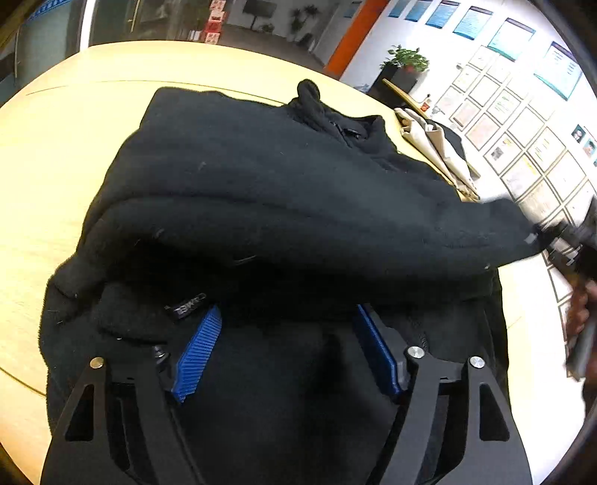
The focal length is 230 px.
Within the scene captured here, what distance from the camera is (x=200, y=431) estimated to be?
0.077 meters

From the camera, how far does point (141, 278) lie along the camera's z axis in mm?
97

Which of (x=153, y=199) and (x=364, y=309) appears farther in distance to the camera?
(x=364, y=309)

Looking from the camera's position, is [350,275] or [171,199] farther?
[350,275]

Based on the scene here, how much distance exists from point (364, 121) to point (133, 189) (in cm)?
38.6

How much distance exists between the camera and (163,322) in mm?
96

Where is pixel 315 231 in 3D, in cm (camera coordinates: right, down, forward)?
(1.2, -0.7, 9.6)

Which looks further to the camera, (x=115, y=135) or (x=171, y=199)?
(x=115, y=135)

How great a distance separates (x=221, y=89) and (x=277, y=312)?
0.316 meters

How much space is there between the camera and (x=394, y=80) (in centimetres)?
186.1

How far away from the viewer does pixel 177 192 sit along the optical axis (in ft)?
0.277

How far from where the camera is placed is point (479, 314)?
0.689 feet

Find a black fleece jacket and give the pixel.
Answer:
(261, 179)

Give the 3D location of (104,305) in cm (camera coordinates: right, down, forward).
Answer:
(-9.0, 2.9, 8.4)

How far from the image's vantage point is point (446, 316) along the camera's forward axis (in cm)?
18.0

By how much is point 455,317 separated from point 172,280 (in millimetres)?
254

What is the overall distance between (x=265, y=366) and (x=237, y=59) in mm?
571

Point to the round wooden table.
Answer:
(55, 156)

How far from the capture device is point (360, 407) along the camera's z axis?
0.360 feet
